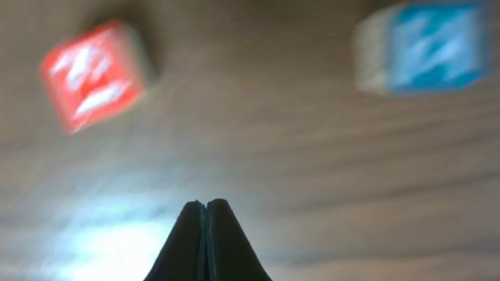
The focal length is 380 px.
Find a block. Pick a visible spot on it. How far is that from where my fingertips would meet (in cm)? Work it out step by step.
Where the fingertips would meet: pixel (200, 230), depth ≈ 9.5 cm
Block: pixel (422, 38), depth ≈ 13.2 cm
Ahead = object depth - fingertip depth = 13.2 - 9.5 = 3.7 cm
Right of the fingertips ≈ 7.7 cm
Down from the fingertips ≈ -5.3 cm
Total distance = sqrt(ahead^2 + right^2 + down^2) = sqrt(3.7^2 + 7.7^2 + (-5.3)^2) = 10.1 cm
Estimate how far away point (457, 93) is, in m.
0.167
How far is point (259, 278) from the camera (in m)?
0.061
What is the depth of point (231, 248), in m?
0.071
